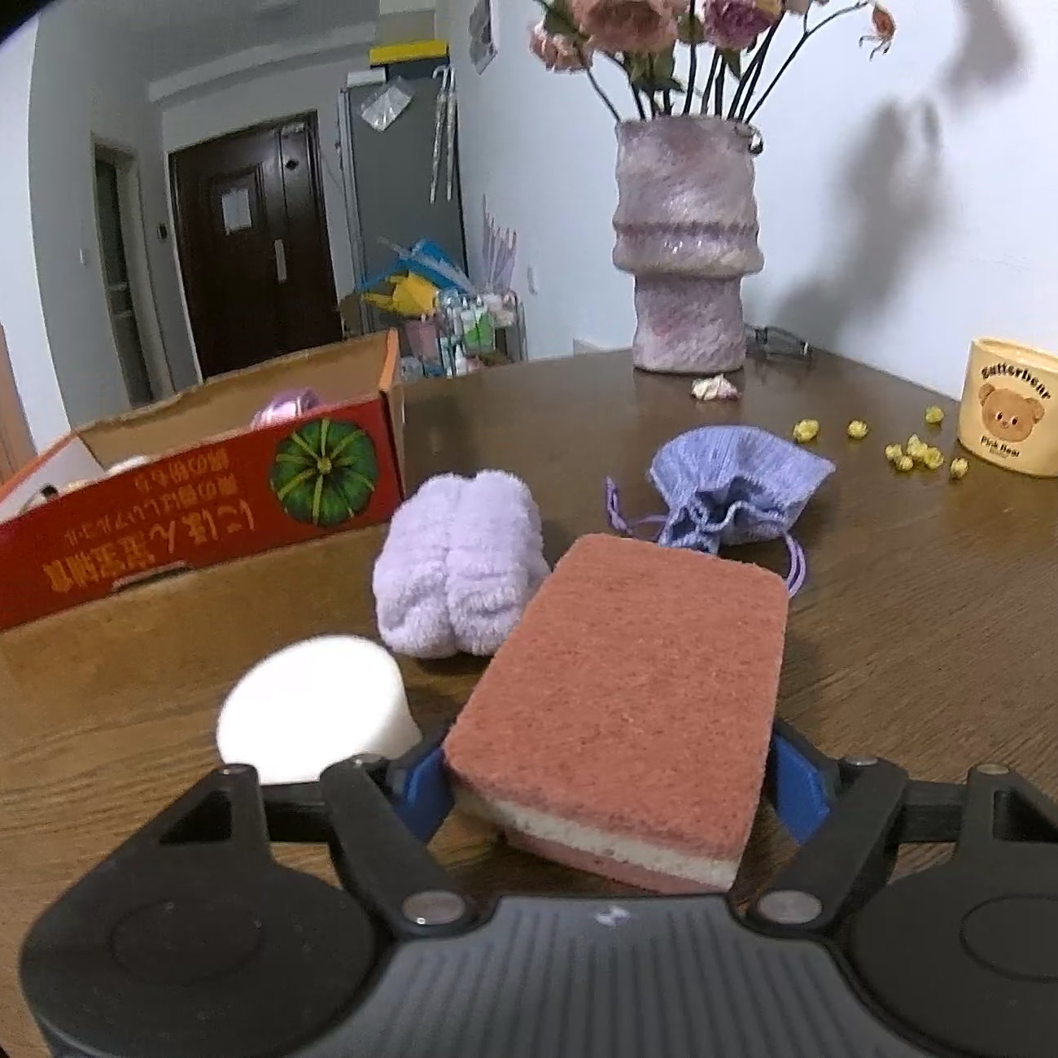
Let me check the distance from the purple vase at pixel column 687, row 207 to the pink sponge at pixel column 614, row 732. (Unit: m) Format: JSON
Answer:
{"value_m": 0.458}
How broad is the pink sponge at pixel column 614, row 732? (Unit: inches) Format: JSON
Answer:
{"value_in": 2.4}
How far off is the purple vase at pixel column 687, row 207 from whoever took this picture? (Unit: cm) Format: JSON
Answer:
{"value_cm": 42.2}
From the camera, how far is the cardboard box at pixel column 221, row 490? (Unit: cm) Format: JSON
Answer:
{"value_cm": 26.0}
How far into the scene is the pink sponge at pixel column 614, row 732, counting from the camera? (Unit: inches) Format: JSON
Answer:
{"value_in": 4.7}
